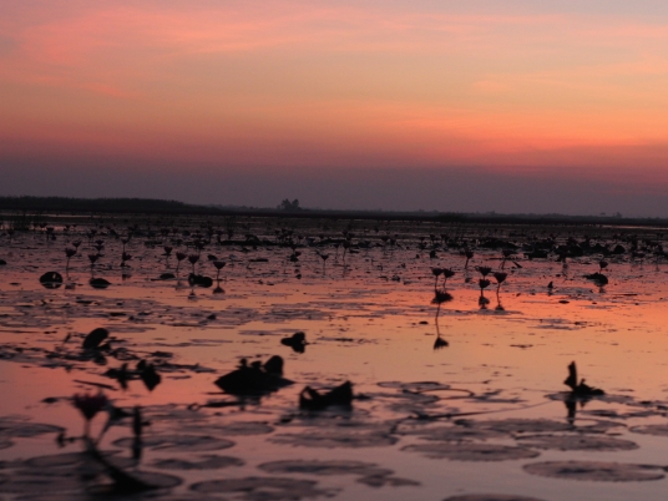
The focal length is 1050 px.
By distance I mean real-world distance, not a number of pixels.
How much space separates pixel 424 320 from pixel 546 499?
945 cm

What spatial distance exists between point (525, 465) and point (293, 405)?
251 cm

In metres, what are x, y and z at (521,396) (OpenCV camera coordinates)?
(1.72, 1.34, 9.67)

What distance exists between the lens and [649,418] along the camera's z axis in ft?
29.0

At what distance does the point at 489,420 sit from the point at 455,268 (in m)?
21.9

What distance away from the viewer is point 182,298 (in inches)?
734

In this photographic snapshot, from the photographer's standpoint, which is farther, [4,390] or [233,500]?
[4,390]

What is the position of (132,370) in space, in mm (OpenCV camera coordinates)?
(-1985, 1186, 10398)

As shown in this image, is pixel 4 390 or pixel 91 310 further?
pixel 91 310

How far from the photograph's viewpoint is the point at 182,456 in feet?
23.1

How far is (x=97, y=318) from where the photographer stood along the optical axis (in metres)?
15.0

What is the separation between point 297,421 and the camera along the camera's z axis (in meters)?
8.32

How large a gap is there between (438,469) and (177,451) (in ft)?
5.79

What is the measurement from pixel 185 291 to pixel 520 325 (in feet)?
23.8

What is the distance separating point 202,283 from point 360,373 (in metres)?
10.2

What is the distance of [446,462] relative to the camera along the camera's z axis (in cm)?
714

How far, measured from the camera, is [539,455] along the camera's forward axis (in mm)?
7384

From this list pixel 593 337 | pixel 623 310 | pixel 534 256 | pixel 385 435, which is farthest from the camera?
pixel 534 256

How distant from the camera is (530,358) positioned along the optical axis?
1221 centimetres

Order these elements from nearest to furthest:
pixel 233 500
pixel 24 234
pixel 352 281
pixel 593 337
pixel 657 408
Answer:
pixel 233 500 → pixel 657 408 → pixel 593 337 → pixel 352 281 → pixel 24 234

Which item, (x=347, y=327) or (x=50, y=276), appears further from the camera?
(x=50, y=276)

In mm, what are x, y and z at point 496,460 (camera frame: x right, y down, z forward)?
(1109, 1432, 7195)

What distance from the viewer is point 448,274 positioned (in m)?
18.9
